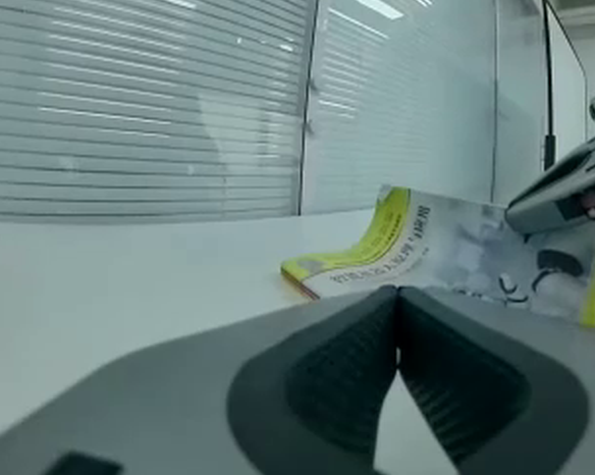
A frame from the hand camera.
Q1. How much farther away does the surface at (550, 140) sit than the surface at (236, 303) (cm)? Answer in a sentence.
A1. The front-to-back separation from the surface at (236, 303) back to the surface at (550, 140) is 41.5 centimeters.

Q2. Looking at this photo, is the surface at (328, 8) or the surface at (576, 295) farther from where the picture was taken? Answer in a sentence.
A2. Of the surface at (328, 8) and the surface at (576, 295), the one sitting further away is the surface at (328, 8).

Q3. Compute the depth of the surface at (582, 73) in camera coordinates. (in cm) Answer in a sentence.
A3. The depth of the surface at (582, 73) is 105.1 centimeters.

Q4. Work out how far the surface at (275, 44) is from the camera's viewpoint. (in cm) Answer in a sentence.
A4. The camera sees the surface at (275, 44) at a depth of 53.7 centimeters.

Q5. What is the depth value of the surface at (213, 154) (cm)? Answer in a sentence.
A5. The surface at (213, 154) appears at a camera distance of 55.5 centimeters.

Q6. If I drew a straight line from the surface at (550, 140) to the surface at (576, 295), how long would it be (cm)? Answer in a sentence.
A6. Taking depth into account, the surface at (550, 140) and the surface at (576, 295) are 88.2 centimeters apart.

